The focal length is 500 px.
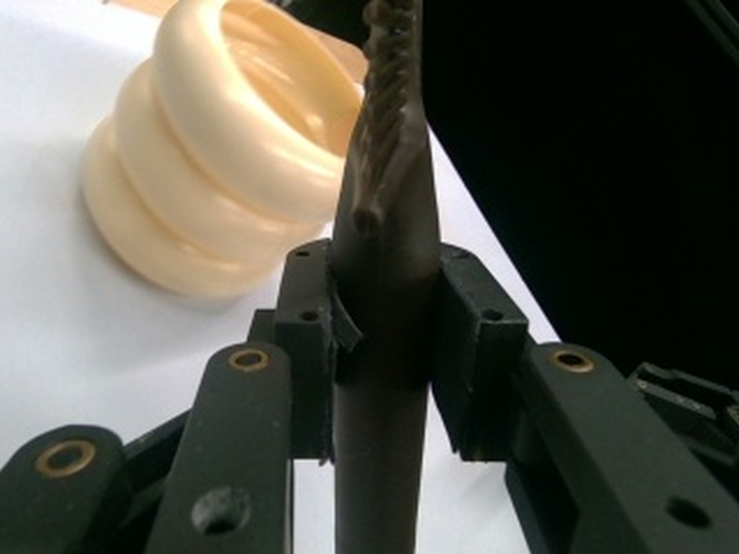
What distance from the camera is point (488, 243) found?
0.554 m

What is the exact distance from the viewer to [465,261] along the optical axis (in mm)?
99

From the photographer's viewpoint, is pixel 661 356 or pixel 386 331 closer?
pixel 386 331

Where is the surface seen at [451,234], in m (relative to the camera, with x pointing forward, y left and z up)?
(0.494, -0.078, 0.041)

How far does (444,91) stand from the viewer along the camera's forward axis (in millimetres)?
1332

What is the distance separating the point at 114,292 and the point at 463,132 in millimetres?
1229

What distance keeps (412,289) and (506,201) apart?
123.9 centimetres

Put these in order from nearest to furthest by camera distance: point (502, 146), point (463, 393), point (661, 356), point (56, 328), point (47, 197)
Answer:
point (463, 393) → point (56, 328) → point (47, 197) → point (661, 356) → point (502, 146)

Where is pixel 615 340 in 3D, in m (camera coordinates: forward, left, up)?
(1.148, -0.537, -0.139)

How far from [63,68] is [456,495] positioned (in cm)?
31.9

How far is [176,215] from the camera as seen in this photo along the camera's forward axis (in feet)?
0.598

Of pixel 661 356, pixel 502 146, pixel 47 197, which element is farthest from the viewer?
pixel 502 146

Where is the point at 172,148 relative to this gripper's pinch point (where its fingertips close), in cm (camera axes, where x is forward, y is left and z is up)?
(6.0, 7.0, 4.8)

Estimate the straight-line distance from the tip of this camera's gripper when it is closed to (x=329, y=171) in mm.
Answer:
79

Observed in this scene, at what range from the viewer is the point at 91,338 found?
18.4 cm

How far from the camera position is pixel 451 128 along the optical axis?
4.386 ft

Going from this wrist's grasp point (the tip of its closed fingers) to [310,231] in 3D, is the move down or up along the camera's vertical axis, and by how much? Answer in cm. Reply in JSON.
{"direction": "up", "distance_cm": 2.1}

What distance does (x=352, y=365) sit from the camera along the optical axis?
0.308 feet

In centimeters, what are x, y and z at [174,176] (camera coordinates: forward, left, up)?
(17.5, 7.0, 3.6)

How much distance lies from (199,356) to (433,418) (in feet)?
0.545

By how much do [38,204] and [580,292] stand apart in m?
1.167

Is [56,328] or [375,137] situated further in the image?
[56,328]

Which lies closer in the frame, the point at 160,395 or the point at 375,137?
the point at 375,137

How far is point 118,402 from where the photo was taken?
18.0 centimetres

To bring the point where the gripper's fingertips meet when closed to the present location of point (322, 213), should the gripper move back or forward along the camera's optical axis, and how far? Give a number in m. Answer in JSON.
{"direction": "forward", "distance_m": 0.076}

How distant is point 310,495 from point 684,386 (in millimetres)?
255

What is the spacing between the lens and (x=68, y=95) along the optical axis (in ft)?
0.764
